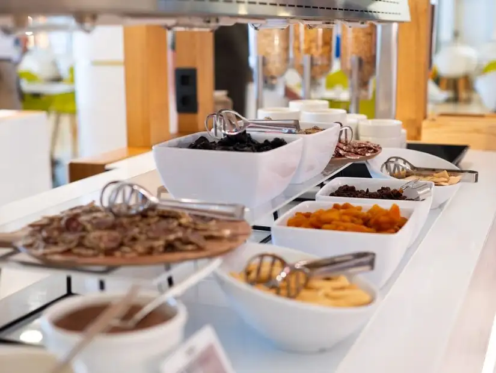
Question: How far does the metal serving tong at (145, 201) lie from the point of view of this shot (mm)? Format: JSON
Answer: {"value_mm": 1512}

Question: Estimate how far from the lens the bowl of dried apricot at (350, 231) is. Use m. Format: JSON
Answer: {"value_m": 1.648}

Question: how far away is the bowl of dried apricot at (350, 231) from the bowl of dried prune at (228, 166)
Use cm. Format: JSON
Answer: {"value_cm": 21.5}

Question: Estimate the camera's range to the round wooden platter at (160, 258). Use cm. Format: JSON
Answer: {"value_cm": 135.6}

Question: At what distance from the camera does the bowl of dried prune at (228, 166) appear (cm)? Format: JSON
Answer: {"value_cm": 168.3}

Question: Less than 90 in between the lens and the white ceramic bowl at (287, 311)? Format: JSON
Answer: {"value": true}

